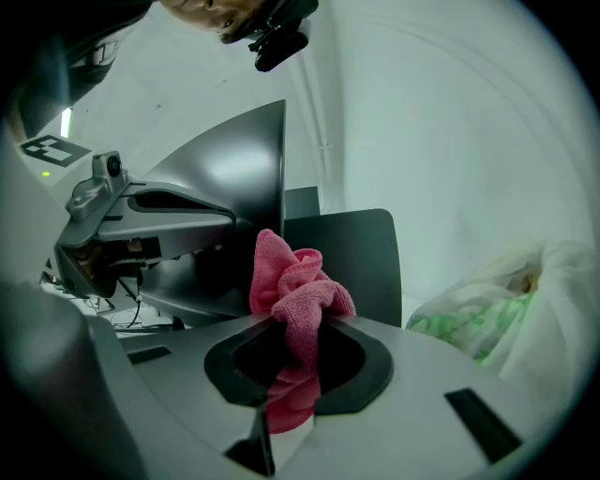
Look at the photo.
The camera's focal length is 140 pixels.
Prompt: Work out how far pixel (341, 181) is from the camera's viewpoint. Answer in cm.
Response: 297.4 cm

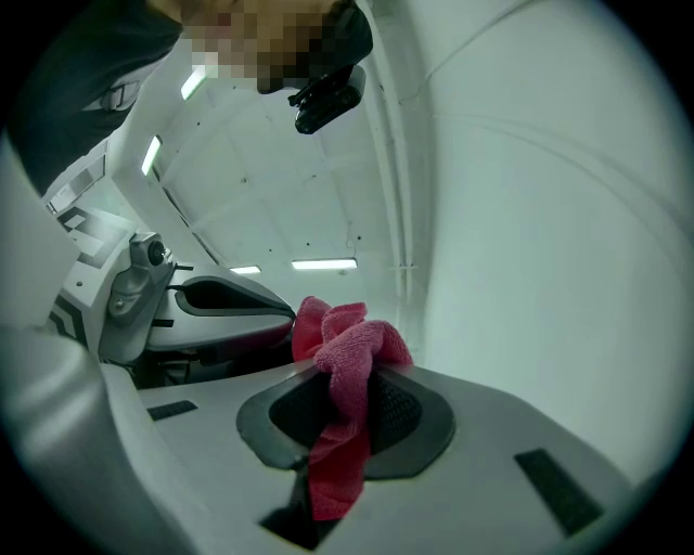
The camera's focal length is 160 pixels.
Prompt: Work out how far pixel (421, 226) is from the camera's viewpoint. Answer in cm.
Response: 205.3 cm

